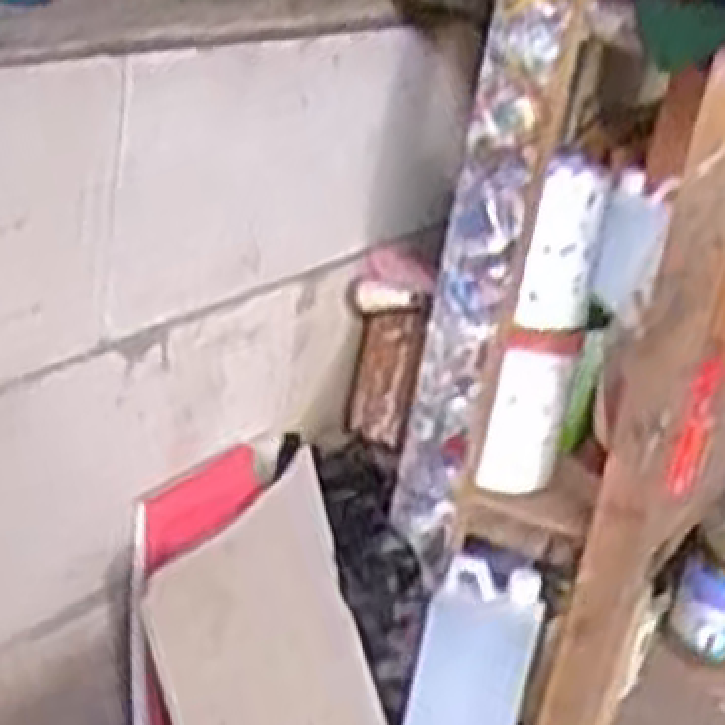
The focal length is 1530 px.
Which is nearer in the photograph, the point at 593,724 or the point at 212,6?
the point at 212,6

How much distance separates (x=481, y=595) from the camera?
128.4 centimetres

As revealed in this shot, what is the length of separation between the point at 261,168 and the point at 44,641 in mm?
382

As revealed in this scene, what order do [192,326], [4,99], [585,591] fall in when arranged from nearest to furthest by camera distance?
[4,99] < [192,326] < [585,591]

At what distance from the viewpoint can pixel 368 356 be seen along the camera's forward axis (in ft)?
4.367

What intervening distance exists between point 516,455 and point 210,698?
32.8 cm

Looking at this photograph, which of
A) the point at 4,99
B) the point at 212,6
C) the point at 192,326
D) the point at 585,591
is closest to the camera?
the point at 4,99

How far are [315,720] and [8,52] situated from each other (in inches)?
23.06

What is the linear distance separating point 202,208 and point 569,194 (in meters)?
0.295

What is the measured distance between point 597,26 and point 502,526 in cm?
40.4

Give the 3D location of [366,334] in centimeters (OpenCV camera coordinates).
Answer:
(0.3, -2.3, 132.7)

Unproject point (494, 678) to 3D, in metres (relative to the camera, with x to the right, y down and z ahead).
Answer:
(0.113, 0.268, 1.289)

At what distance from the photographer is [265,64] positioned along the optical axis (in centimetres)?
110.3

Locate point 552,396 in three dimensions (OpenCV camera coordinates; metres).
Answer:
(0.153, 0.028, 1.256)

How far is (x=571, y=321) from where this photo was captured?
1.292 metres

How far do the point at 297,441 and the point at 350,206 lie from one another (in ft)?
0.648

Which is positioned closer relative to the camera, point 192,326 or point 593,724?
point 192,326

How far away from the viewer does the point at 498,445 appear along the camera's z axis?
1262 millimetres

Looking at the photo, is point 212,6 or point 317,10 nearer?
point 212,6

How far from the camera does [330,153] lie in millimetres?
1218

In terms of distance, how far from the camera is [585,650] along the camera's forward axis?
4.171 feet

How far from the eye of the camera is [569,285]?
1270 millimetres

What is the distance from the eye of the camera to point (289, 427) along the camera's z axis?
1.261 meters
